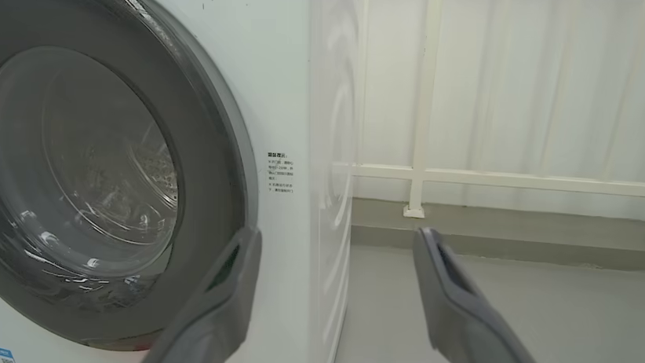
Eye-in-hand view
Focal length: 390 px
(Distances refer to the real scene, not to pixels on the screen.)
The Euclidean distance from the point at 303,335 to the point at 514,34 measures 1038 millimeters.
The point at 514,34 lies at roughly 1091 millimeters from the camera.
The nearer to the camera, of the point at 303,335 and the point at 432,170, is the point at 303,335.
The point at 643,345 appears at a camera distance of 820 millimeters.
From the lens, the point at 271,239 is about 450 millimeters away.
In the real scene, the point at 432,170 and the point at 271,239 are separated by 871 millimeters, point to point.
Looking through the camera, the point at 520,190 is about 1304 millimeters away.
